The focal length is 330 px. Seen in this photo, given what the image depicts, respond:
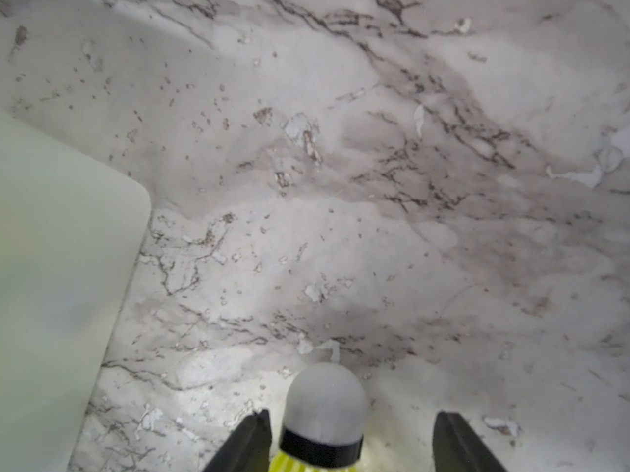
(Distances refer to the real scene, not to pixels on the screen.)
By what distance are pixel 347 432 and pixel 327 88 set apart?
0.100 m

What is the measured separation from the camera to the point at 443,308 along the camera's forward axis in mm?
104

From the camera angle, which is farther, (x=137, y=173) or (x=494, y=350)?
(x=137, y=173)

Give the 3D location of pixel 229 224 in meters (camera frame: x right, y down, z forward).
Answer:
(-0.030, -0.004, 0.121)

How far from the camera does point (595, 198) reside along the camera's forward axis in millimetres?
92

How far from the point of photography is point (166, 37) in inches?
4.90

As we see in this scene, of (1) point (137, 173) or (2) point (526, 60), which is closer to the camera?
(2) point (526, 60)

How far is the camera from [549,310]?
0.096 metres

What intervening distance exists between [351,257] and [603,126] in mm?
84

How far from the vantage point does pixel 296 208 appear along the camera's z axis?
0.378 ft

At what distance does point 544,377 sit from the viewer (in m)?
0.097

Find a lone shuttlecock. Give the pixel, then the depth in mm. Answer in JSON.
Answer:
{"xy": [322, 415], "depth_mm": 92}

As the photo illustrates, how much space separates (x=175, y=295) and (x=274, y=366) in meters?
0.045

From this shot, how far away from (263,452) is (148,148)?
0.343 feet

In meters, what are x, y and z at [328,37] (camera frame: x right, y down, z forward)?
(0.005, -0.060, 0.110)

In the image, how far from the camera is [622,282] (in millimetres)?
91

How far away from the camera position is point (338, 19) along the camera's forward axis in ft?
0.359

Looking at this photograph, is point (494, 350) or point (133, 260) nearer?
point (494, 350)
